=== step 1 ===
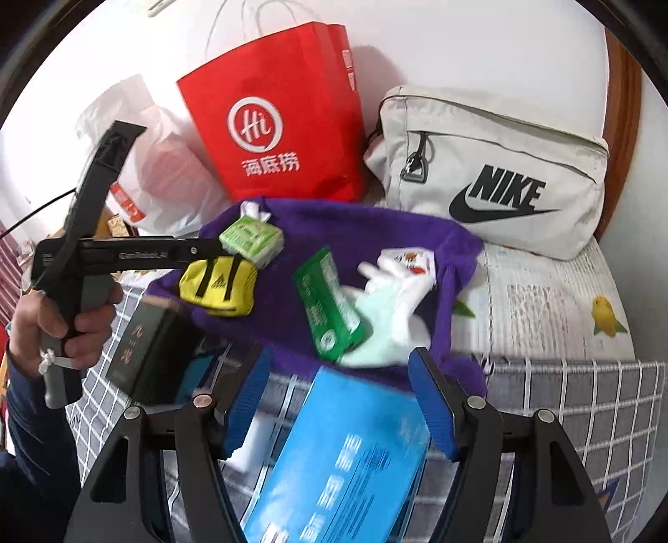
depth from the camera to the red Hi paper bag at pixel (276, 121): 27cm.
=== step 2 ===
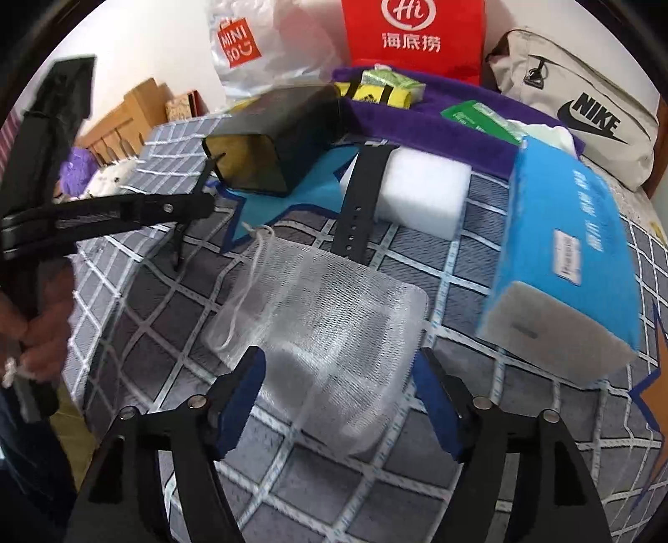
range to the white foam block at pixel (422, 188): 14cm.
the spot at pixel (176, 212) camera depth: 13cm.
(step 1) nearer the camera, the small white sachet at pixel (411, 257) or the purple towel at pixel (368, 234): The small white sachet.
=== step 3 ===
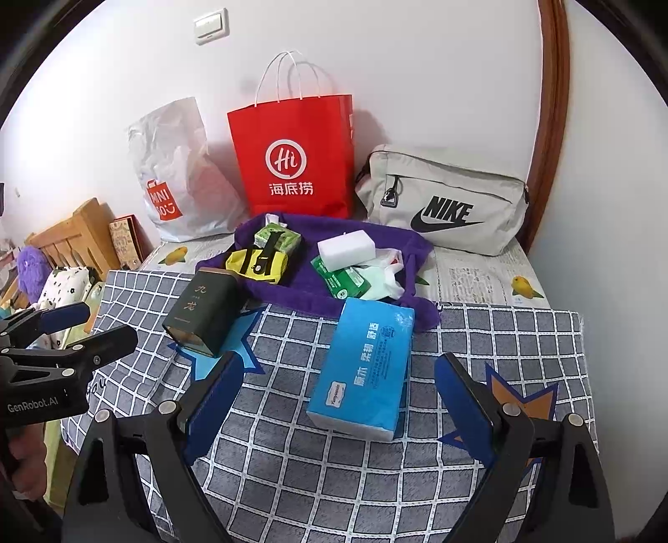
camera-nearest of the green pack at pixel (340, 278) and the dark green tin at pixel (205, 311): The dark green tin.
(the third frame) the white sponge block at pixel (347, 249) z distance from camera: 39cm.
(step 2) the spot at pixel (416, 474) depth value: 9cm.
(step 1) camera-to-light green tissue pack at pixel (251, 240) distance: 31cm.
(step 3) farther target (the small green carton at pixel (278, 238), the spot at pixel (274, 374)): The small green carton at pixel (278, 238).
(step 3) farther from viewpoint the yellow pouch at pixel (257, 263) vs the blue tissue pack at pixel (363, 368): The yellow pouch.
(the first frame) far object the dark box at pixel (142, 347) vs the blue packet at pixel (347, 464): The dark box.
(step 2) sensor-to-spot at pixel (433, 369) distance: 9cm.
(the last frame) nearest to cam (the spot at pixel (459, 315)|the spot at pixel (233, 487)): The spot at pixel (233, 487).
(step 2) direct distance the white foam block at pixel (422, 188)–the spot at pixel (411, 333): 9cm.
